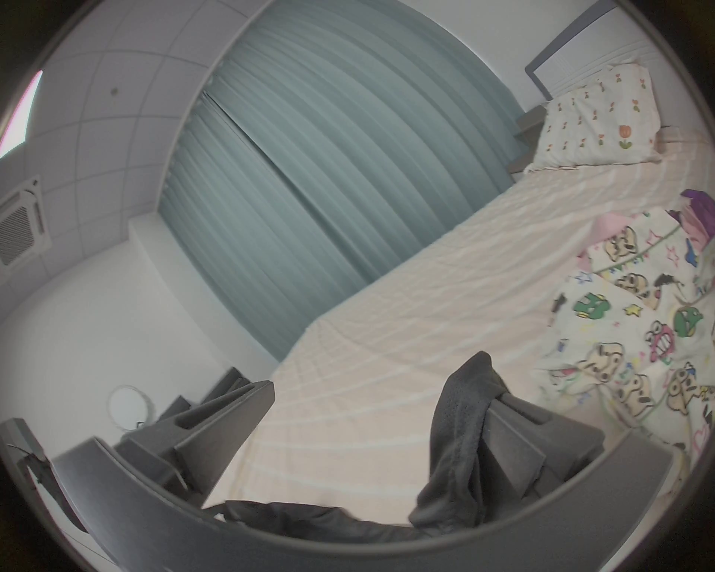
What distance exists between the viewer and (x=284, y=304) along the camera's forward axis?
187.4cm

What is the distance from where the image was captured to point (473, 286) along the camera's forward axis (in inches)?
16.94

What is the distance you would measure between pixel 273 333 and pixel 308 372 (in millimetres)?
1640

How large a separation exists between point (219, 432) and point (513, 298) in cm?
43.1

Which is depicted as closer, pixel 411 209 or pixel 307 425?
pixel 307 425

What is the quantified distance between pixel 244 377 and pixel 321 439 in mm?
2118

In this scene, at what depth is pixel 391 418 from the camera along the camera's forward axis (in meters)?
0.295

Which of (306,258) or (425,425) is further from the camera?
(306,258)

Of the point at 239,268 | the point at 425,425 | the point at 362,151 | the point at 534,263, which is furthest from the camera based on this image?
the point at 239,268

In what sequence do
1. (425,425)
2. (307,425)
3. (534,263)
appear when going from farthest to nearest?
(307,425)
(534,263)
(425,425)

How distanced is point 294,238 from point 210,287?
1.498 meters

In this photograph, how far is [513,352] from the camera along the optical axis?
0.229 m

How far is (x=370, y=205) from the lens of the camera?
1243 mm

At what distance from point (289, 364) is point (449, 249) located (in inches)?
37.11

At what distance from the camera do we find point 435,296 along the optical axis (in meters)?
0.530

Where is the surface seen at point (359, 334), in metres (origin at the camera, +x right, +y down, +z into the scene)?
(0.010, 0.172, 0.678)

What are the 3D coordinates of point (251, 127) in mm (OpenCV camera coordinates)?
(-860, -1289, 1163)

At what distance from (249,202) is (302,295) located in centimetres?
96.6

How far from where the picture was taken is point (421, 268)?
783 mm

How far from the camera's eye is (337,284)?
1595 millimetres

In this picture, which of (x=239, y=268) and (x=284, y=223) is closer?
(x=284, y=223)

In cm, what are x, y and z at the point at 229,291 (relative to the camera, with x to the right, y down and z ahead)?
(-148.2, 5.4, 200.4)

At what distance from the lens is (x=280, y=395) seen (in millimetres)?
693
